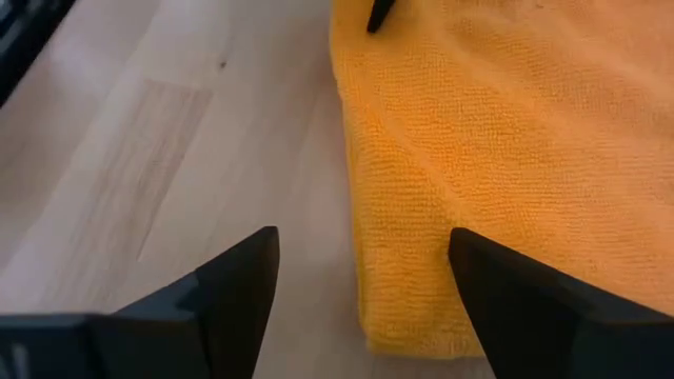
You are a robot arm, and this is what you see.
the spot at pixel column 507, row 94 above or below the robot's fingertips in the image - Above.
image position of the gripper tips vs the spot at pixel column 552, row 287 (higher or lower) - Higher.
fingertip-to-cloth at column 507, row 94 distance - 9.2 cm.
